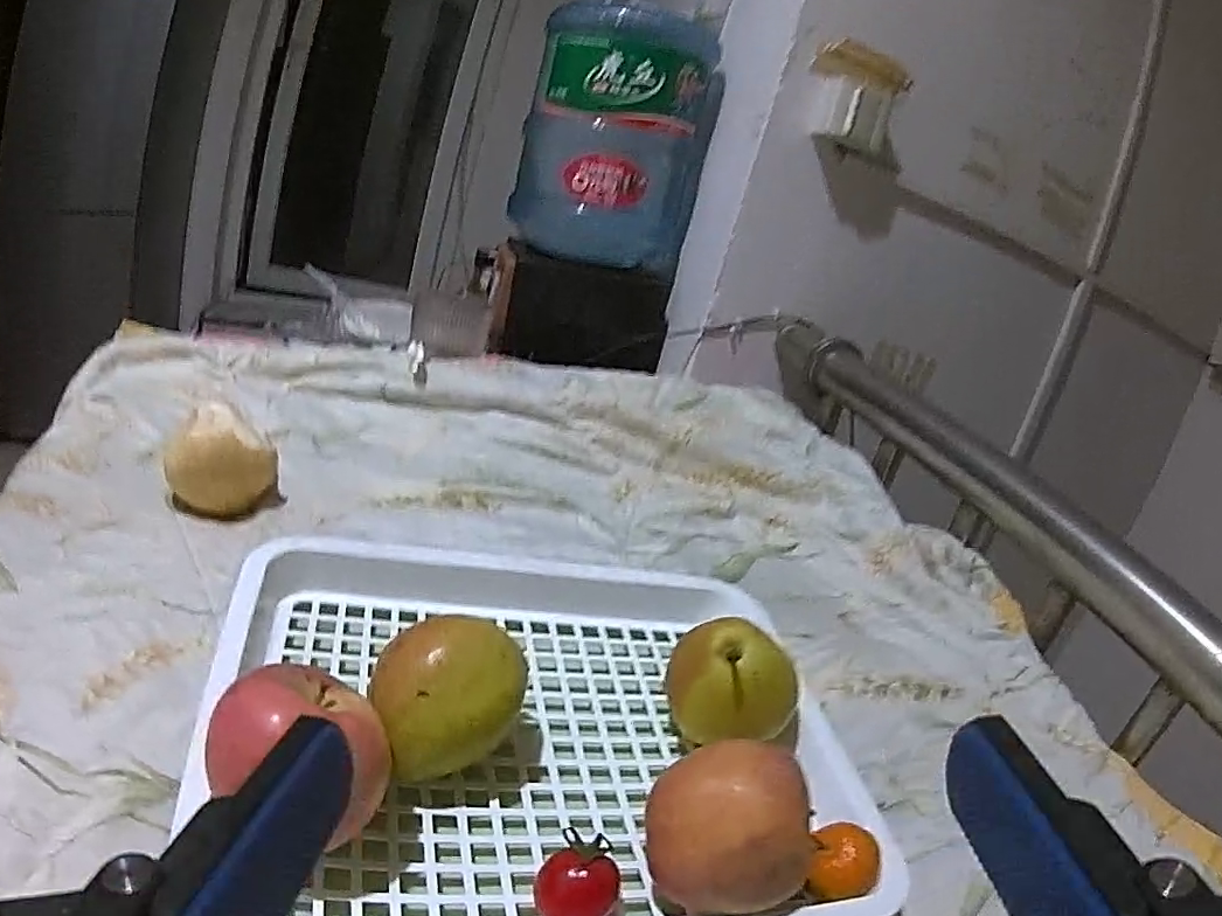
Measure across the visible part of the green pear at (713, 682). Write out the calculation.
Actual size ~ 6.7 cm
Edge pixels: (666, 684), (798, 680)
Size in pixels = sqrt((798 - 666)**2 + (684 - 680)**2) = 132 px
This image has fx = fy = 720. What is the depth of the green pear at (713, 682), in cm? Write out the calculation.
Distance from the camera = focal length * actual size / size in pixels = 720 * 6.7 / 132 = 36.5 cm
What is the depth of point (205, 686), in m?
0.301
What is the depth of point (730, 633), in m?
0.348
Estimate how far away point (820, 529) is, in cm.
65.0
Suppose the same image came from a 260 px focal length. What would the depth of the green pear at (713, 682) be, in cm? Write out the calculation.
Distance from the camera = focal length * actual size / size in pixels = 260 * 6.7 / 132 = 13.2 cm
